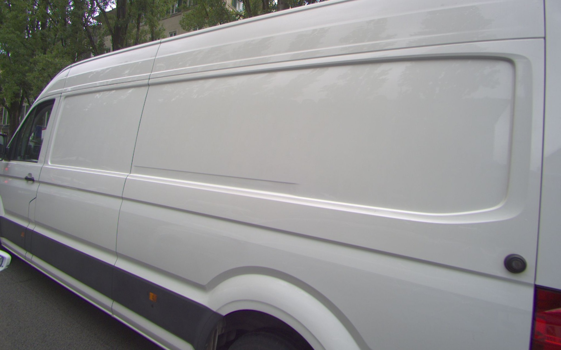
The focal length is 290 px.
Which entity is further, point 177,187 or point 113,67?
point 113,67

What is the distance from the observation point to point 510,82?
1.15 m

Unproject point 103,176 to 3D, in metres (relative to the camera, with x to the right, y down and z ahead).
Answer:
(-1.49, -0.05, 2.41)

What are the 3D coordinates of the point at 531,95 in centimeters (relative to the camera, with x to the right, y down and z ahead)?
(96, -32, 111)

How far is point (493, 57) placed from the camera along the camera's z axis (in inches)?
39.7

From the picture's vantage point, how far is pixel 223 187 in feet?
5.91

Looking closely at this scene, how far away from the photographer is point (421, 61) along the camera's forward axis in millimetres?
1054

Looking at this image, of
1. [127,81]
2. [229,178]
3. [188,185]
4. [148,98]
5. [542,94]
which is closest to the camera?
[542,94]

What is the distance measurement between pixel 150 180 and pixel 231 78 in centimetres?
97

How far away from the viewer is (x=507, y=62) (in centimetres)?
100

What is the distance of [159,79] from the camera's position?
2.23 metres

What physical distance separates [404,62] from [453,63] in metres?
0.16

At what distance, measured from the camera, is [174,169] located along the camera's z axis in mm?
2020

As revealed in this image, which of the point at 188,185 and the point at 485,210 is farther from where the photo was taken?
the point at 188,185

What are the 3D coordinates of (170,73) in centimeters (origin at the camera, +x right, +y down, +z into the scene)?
(-84, -80, 219)

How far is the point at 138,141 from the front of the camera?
2.23m

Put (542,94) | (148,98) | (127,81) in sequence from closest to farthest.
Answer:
(542,94) → (148,98) → (127,81)

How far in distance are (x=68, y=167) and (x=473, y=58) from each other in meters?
3.24

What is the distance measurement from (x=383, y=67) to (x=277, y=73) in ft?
1.79

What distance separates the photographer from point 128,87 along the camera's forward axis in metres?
2.45

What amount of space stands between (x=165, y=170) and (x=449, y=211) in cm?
177

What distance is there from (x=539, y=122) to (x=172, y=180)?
1.96 metres

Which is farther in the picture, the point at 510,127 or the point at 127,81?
the point at 127,81
